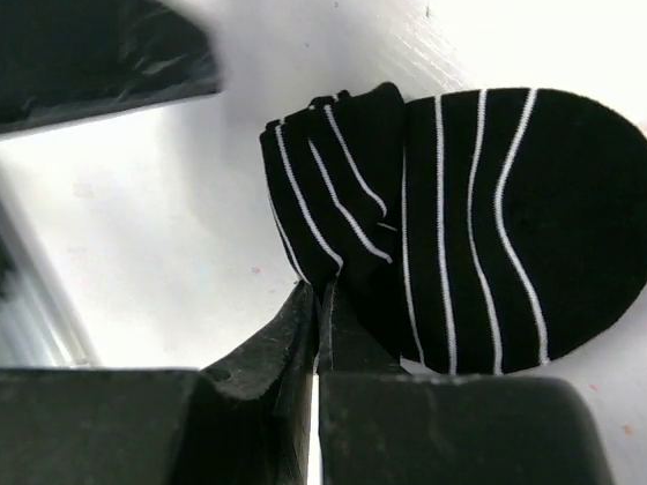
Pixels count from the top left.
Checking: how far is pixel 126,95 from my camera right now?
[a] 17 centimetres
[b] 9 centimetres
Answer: [b] 9 centimetres
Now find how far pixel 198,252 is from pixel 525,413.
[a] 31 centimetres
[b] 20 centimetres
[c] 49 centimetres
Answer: [b] 20 centimetres
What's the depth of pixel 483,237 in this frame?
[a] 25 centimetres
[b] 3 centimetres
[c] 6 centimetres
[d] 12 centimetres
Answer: [d] 12 centimetres
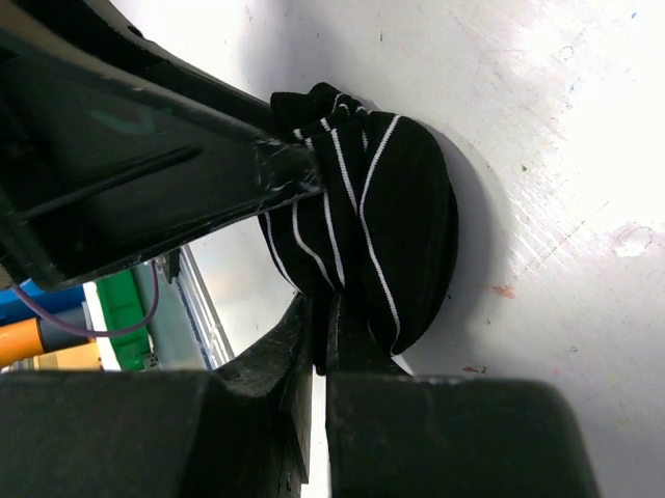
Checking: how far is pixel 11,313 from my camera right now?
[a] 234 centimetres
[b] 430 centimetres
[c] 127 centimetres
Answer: [a] 234 centimetres
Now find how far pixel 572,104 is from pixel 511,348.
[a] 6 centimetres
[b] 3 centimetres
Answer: [a] 6 centimetres
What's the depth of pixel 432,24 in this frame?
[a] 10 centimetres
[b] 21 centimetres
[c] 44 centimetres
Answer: [a] 10 centimetres
